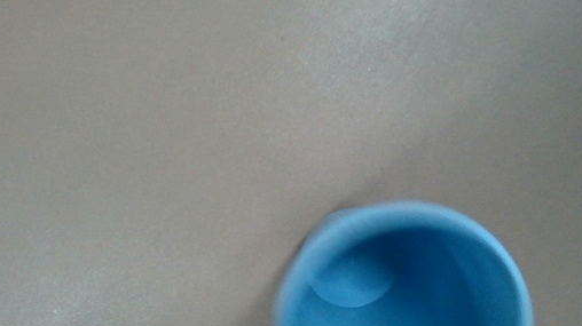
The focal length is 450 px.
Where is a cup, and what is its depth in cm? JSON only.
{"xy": [404, 283], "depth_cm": 22.6}
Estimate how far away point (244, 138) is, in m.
0.231
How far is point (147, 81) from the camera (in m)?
0.223
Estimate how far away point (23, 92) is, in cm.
21.7
